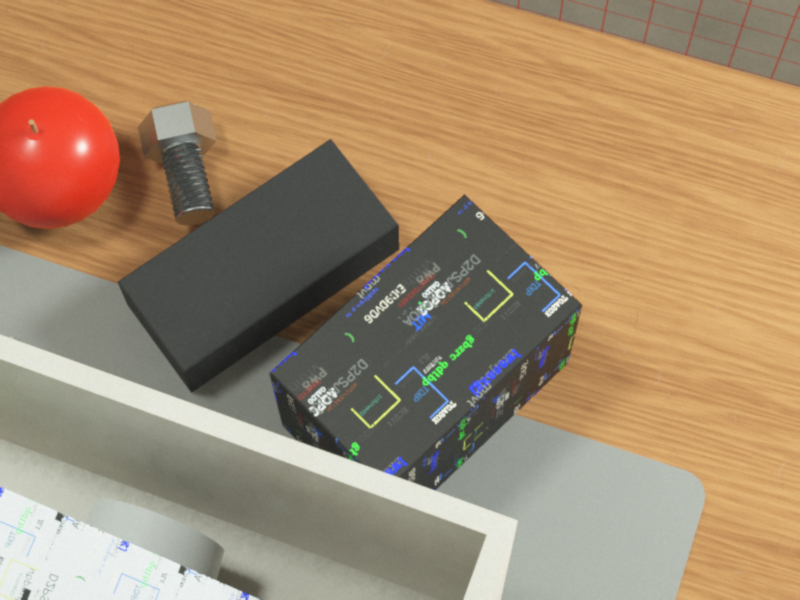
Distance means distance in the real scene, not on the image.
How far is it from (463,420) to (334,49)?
24.0cm

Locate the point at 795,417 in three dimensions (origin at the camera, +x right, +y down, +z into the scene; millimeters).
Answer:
(186, 55, 920)

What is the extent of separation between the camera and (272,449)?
0.741m

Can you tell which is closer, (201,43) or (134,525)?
(134,525)

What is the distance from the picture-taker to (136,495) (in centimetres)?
90.7

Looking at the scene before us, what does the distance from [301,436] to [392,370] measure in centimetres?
7.9

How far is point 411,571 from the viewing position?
0.851 meters

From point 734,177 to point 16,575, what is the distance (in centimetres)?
42.0

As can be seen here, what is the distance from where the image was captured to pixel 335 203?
91.9 cm

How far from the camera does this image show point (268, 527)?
0.877 meters

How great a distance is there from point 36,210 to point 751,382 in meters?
0.345

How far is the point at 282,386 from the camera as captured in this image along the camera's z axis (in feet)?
2.745

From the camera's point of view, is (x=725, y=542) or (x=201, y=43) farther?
(x=201, y=43)

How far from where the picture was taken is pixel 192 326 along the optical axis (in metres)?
0.900

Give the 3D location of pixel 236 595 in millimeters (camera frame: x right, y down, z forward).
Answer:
(-63, 114, 754)

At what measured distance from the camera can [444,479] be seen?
90.5 cm
